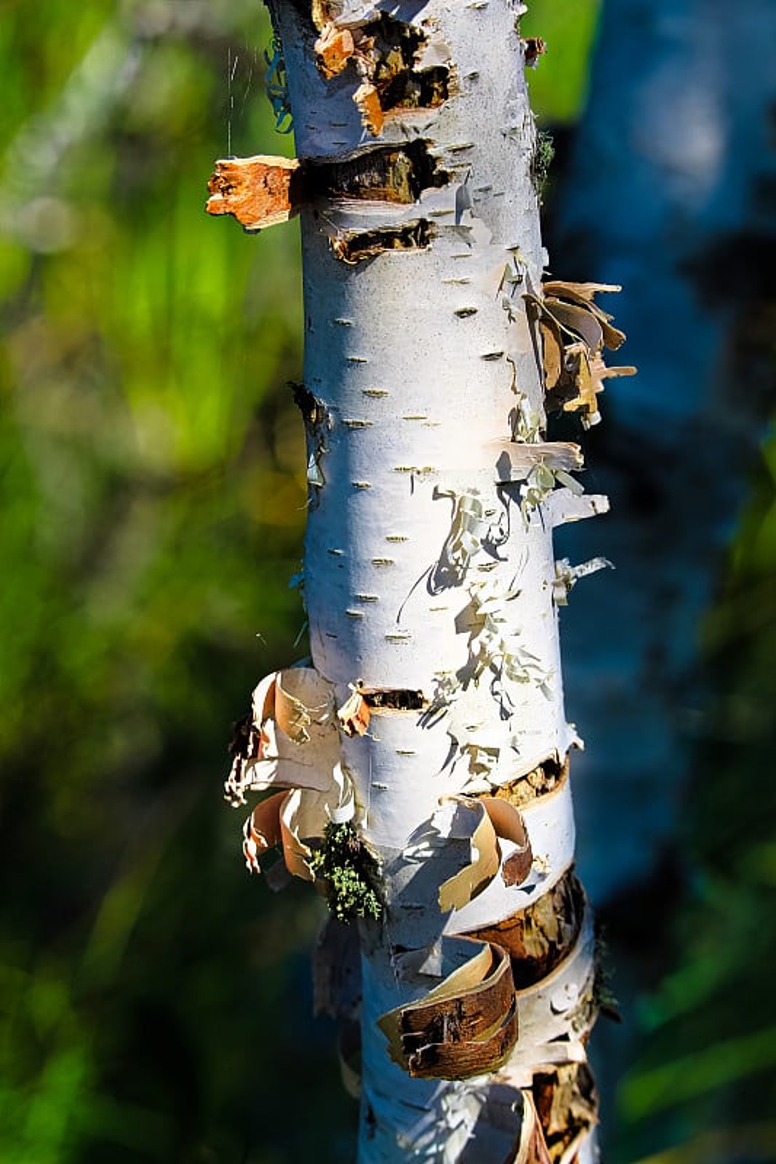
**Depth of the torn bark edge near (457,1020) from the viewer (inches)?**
18.4

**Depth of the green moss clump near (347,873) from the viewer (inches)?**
19.6

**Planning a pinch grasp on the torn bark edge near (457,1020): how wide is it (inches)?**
1.4

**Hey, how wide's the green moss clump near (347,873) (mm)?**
22

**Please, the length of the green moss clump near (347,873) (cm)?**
3.6

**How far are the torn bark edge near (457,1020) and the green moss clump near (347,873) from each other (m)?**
0.065

